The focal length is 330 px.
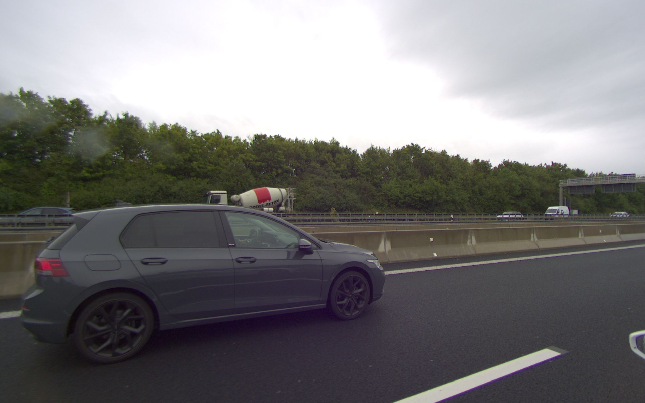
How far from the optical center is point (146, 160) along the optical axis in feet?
139

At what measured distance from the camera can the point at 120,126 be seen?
40076 mm

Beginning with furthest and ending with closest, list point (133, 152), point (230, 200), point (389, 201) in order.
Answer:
point (389, 201) → point (133, 152) → point (230, 200)

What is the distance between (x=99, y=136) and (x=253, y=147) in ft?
61.1

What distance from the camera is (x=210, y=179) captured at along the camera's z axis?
43.7 metres

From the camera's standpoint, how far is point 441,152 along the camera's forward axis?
69.8 meters

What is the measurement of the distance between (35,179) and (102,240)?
41961mm

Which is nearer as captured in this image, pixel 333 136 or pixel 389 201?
pixel 389 201

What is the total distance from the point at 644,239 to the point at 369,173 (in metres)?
44.1

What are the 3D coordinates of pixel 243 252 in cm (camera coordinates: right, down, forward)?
(-91, 51, 366)

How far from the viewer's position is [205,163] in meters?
44.5

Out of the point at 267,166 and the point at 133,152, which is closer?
the point at 133,152

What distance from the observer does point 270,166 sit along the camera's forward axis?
192 ft

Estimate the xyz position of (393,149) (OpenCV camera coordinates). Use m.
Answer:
(12.62, -9.75, 61.30)

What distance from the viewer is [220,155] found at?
4875 cm

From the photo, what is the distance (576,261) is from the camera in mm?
9041

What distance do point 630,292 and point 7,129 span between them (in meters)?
49.2

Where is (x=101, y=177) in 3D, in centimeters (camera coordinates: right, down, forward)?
(-2568, -289, 3798)

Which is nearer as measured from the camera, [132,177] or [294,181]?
[132,177]

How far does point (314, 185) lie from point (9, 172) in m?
34.8

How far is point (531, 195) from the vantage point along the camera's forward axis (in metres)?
75.6

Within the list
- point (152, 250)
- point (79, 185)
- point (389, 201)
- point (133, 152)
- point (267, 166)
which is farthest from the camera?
point (389, 201)

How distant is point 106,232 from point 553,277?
7.87 meters
